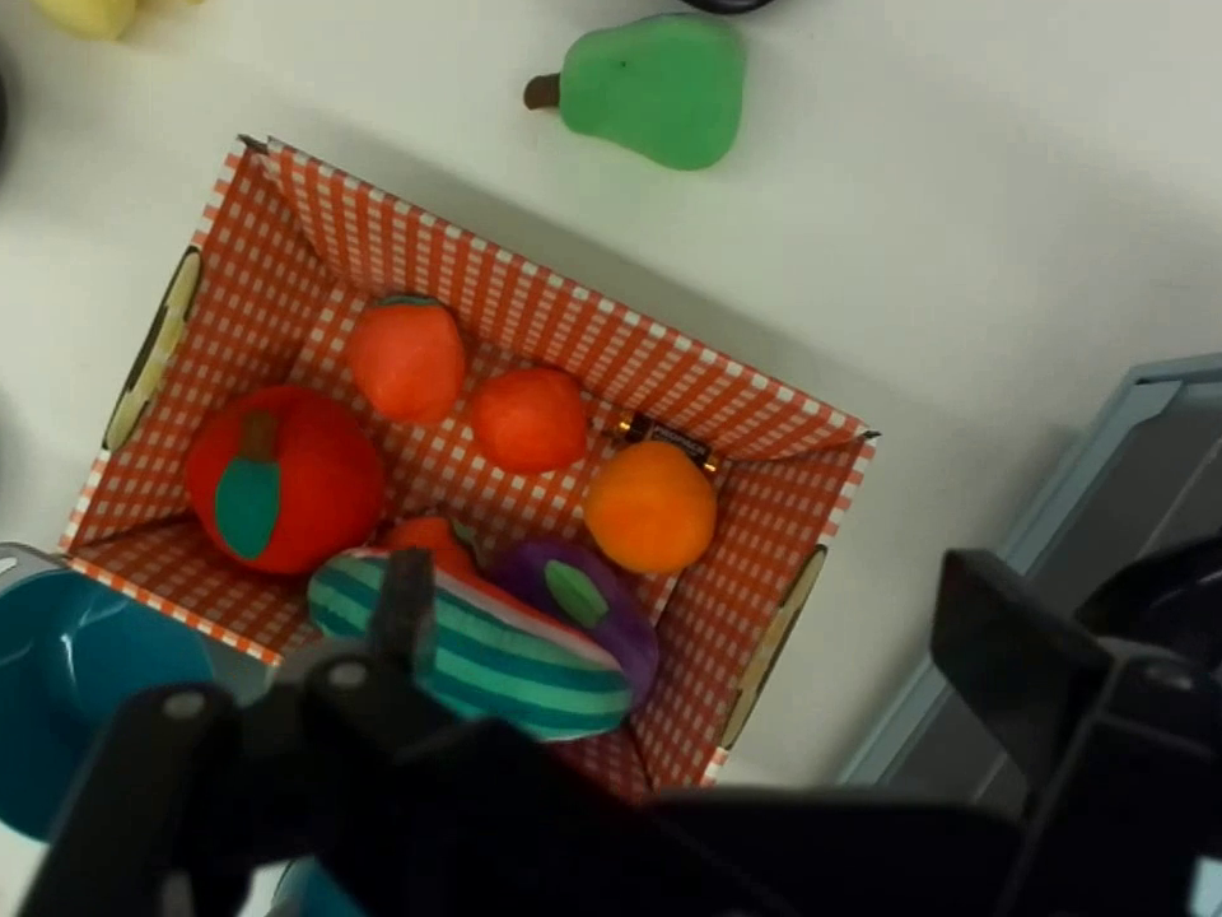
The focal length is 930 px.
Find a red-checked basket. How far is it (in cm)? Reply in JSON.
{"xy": [498, 274], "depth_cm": 35.8}
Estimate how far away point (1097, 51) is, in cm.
44.4
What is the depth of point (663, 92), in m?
0.397
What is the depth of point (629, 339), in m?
0.360
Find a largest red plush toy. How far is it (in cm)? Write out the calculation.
Pixel: (326, 476)
Edge pixels: (199, 527), (367, 432)
Size in pixels = √((367 − 199)² + (527 − 432)²) = 193 px
Physical size ≈ 7.7 cm
Depth = focal length × physical size / size in pixels = 930 × 7.7 / 193 = 37.1 cm
